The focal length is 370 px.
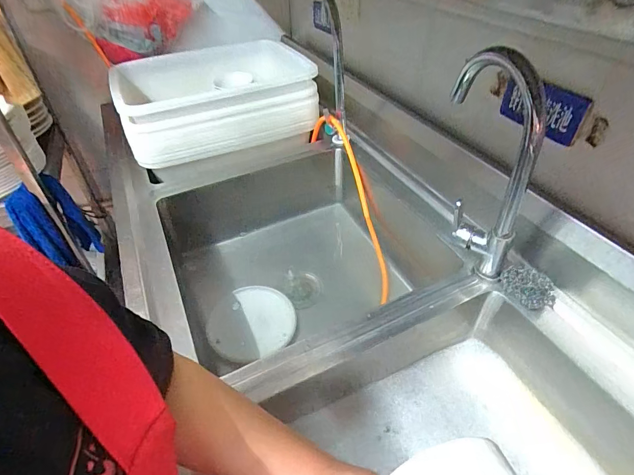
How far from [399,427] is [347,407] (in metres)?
0.093

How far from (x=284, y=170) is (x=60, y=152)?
0.920 m

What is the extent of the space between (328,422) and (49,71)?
4.387 feet

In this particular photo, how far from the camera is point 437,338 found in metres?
0.684

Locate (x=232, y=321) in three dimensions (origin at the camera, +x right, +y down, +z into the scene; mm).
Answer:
(-180, 179, 790)

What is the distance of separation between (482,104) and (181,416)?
0.714 metres

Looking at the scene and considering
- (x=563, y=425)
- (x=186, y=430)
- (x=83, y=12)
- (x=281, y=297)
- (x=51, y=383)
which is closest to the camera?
(x=51, y=383)

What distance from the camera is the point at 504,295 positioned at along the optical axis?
632 mm

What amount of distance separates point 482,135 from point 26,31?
4.360ft

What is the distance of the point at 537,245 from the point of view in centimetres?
64.6

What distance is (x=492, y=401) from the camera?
64.5 cm

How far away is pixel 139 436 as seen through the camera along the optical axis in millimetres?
253

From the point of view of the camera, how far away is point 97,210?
1.450 metres

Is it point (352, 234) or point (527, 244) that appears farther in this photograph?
point (352, 234)

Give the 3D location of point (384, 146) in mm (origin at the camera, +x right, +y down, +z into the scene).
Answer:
(175, -236, 951)

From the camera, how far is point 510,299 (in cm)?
62.5

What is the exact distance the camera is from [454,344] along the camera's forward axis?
0.727 meters

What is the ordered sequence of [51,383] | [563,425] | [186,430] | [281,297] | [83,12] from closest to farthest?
[51,383]
[186,430]
[563,425]
[281,297]
[83,12]

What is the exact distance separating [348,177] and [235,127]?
0.329 metres

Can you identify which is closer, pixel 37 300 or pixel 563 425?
pixel 37 300

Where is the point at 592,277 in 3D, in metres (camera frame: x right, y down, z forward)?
(0.454, 0.066, 0.608)

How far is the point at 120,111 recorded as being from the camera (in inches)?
35.08

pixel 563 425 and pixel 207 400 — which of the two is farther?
pixel 563 425
